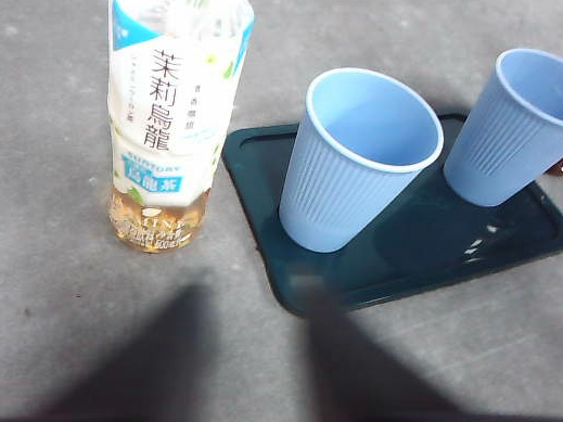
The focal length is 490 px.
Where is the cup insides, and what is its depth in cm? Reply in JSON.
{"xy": [375, 118], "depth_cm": 33.1}
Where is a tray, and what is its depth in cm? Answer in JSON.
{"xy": [419, 260], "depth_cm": 36.2}
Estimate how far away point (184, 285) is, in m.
0.311
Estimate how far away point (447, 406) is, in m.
0.067
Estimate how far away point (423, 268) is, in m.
0.358
